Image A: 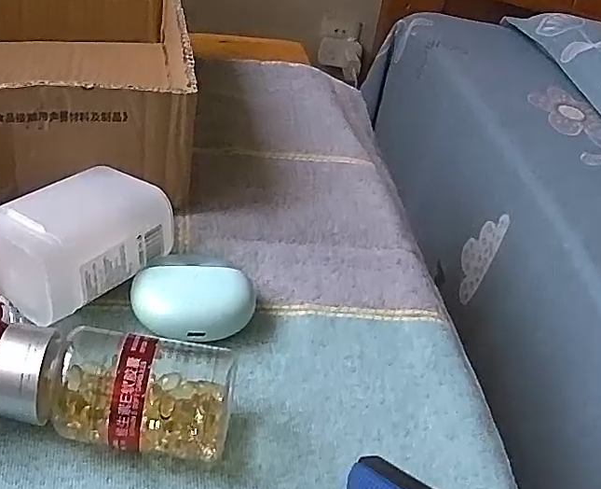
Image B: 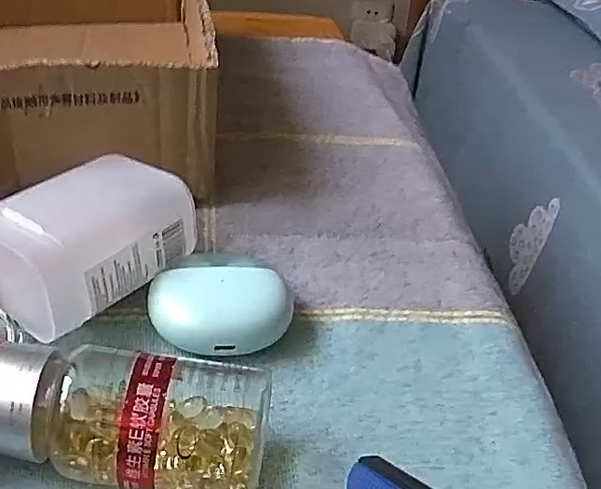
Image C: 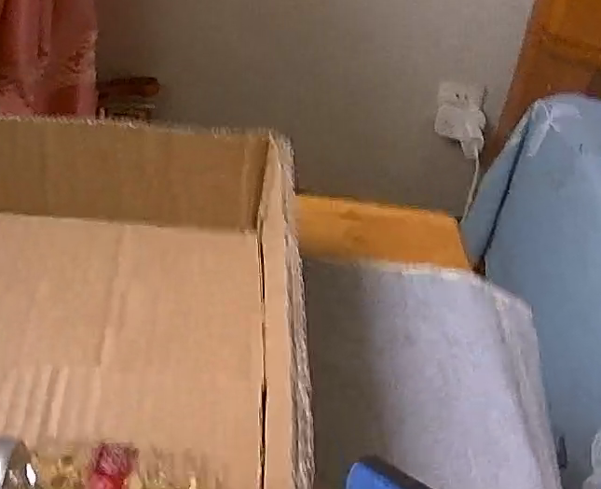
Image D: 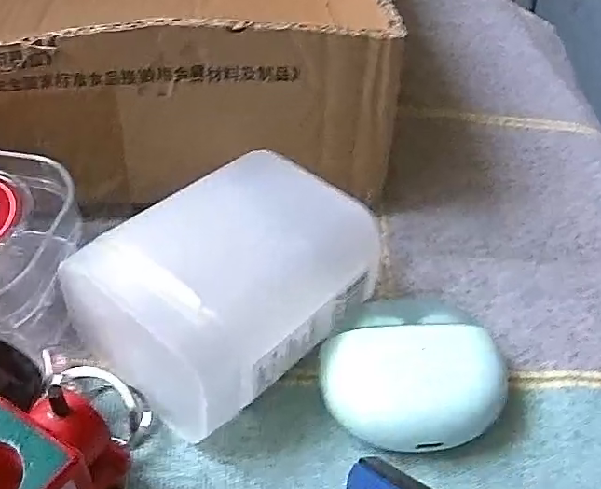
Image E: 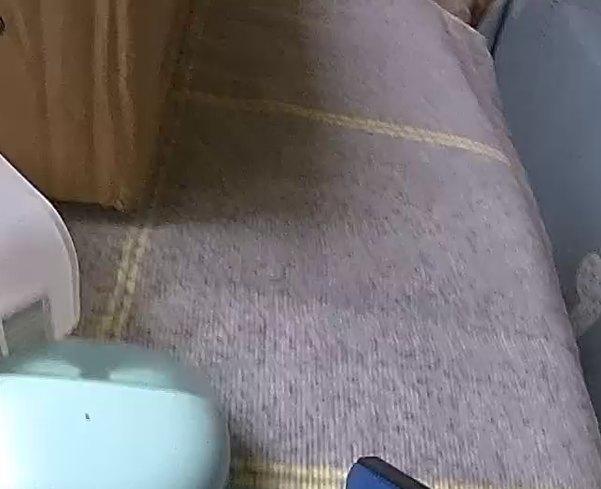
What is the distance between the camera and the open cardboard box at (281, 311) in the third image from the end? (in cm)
28.2

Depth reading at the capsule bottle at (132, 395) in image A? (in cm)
24.5

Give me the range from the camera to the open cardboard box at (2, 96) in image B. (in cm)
29.3

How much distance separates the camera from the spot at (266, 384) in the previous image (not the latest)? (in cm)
20.0

